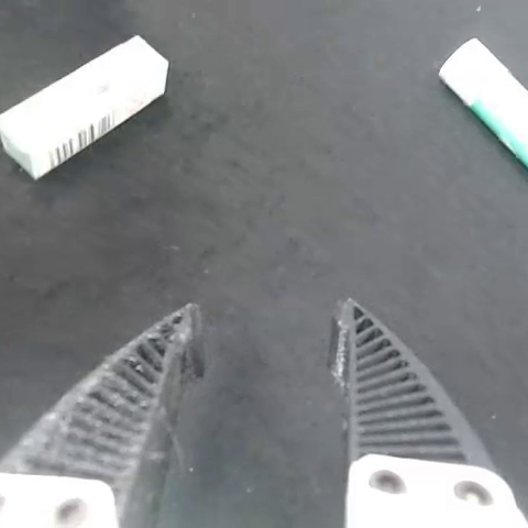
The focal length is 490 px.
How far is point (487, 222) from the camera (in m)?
0.197
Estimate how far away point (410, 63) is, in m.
0.226
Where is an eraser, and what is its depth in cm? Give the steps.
Location: (84, 107)
Edges: (7, 154), (158, 54)
Size in pixels = √((158 − 7)² + (154 − 54)²) = 181 px
True size ≈ 6.1 cm
Depth = focal length × true size / size in pixels = 490 × 6.1 / 181 = 16.5 cm
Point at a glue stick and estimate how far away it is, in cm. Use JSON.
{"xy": [521, 122], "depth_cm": 20.9}
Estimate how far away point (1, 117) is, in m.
0.151
